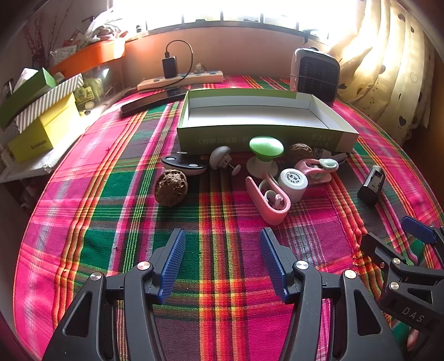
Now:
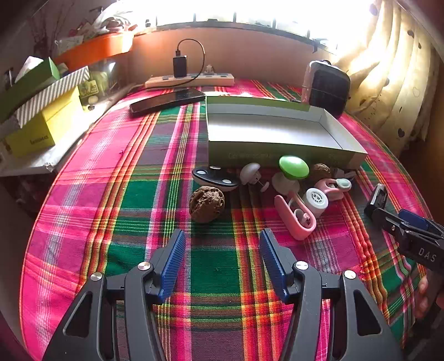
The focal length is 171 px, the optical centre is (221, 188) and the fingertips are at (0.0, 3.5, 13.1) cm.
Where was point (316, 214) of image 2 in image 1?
[292, 196]
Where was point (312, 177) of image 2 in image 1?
[291, 159]
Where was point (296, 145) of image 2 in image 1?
[271, 126]
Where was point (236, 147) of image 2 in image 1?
[207, 133]
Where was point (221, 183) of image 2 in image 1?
[186, 167]
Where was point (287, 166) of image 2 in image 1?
[257, 146]
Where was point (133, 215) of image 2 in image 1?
[109, 203]
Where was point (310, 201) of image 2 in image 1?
[284, 182]
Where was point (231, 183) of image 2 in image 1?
[197, 166]
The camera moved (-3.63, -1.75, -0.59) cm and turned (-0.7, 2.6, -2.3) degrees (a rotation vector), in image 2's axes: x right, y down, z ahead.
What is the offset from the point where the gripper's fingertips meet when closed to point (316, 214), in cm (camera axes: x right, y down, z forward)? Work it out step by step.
Same point in image 1: (292, 196)
Lens distortion: too large to triangulate
Depth ~ 14.6 cm
Right of the camera ~ 9.1 cm
Down from the camera ~ 2.5 cm
Offset = (right, down, depth) - fingertips = (9.1, 2.5, 14.6) - (0.0, 3.5, 13.1) = (9.1, -1.0, 1.5) cm
Between the fingers? no
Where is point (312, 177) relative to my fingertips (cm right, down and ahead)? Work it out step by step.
Same point in image 1: (291, 159)
Lens distortion: too large to triangulate
Depth ~ 17.1 cm
Right of the camera ~ 10.1 cm
Down from the camera ~ -1.2 cm
Offset = (right, down, depth) - fingertips = (10.1, -1.2, 17.1) - (0.0, 3.5, 13.1) = (10.1, -4.7, 4.0) cm
Between the fingers? no
